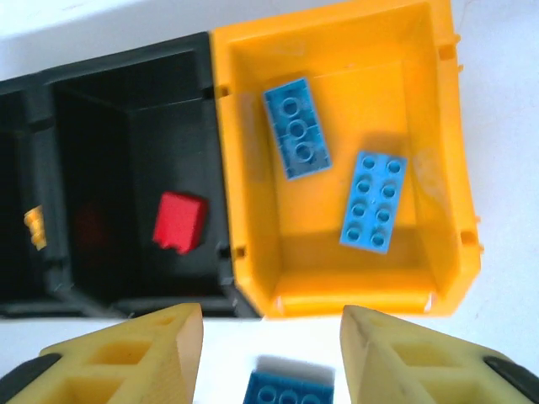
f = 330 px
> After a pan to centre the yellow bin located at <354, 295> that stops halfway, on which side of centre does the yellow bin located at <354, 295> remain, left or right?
right
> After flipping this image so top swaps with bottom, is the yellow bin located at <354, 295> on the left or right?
right
